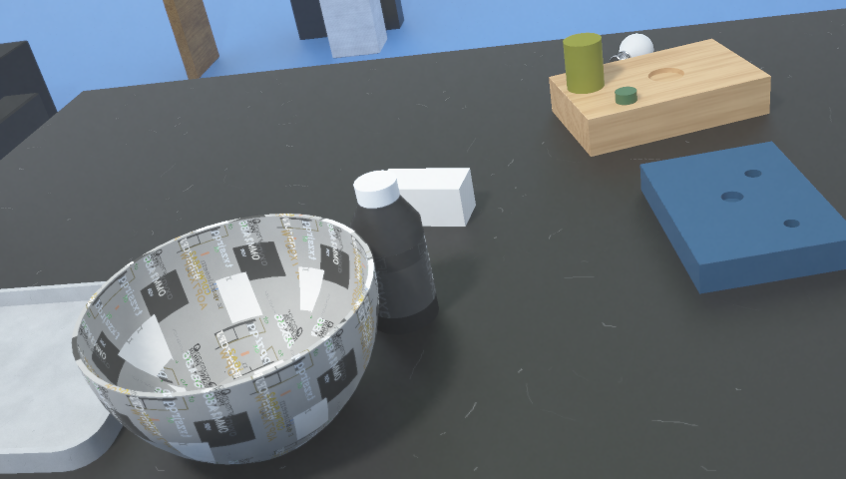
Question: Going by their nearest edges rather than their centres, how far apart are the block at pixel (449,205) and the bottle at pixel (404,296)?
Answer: 10cm.

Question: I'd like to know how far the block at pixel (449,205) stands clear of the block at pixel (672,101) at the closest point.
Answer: 13cm.

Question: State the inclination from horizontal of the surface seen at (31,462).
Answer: 90°.

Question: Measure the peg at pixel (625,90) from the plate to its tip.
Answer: 1cm.

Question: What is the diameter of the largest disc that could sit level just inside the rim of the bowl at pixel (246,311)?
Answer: 18cm.

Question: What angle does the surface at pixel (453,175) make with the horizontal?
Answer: 0°.

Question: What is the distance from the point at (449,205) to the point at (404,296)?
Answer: 15cm.

